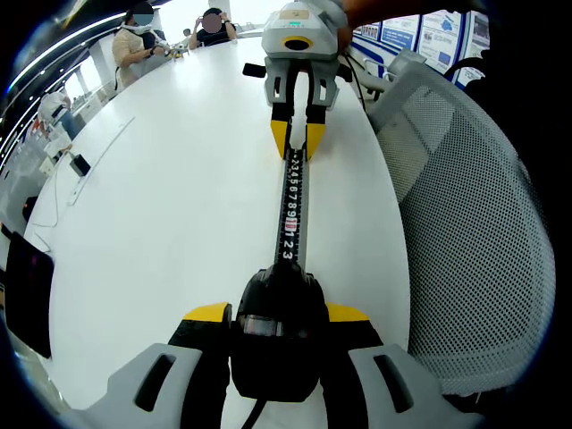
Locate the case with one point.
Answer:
[279,332]

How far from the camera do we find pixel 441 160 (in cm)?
18.0

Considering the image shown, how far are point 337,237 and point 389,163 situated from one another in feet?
0.599

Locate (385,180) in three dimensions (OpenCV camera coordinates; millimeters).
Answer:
(138, -50, 223)

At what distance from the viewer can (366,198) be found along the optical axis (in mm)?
210

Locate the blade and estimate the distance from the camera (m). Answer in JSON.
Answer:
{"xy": [290, 206], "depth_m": 0.201}

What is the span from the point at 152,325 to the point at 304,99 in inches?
17.01

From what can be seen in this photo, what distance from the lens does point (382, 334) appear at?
0.138 meters

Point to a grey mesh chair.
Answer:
(474, 224)

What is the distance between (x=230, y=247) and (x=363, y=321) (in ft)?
0.466

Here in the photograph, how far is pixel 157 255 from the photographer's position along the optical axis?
17.8cm

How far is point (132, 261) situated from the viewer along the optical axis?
0.172 m

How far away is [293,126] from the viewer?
0.275 m

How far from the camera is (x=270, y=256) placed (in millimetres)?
180

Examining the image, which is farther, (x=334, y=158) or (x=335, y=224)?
(x=334, y=158)

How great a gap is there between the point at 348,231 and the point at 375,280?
0.059 metres

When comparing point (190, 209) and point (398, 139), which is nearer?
point (190, 209)

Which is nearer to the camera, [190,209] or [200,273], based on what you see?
[200,273]

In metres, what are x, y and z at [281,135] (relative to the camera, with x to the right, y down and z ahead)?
(-0.001, -0.099, 0.212)

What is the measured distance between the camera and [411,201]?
0.225 meters
